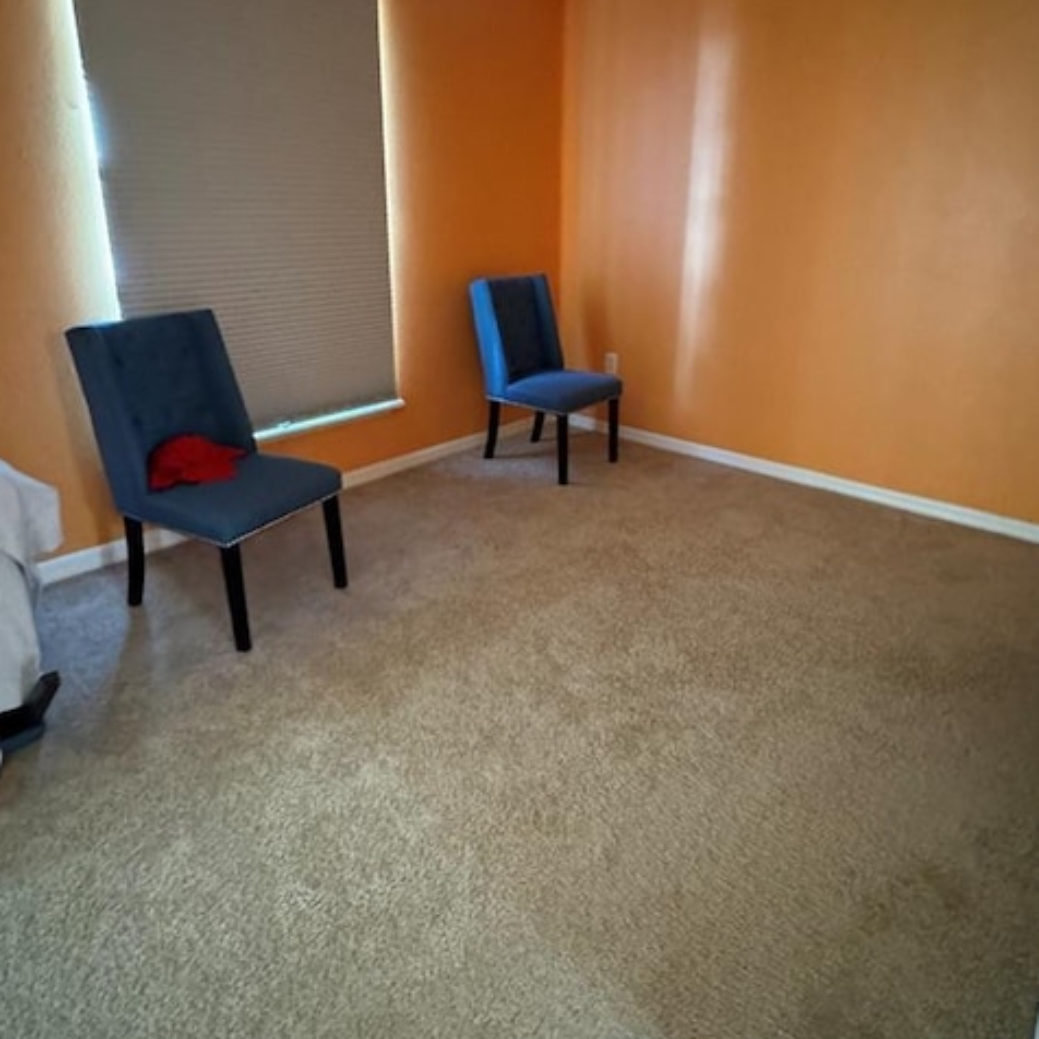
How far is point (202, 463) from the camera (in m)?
2.48
